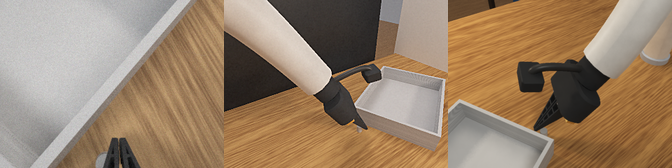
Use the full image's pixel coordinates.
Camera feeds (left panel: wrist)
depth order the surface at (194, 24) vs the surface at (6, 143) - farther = The surface at (194, 24)
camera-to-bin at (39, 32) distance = 19.1 centimeters
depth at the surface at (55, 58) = 18.5 centimeters
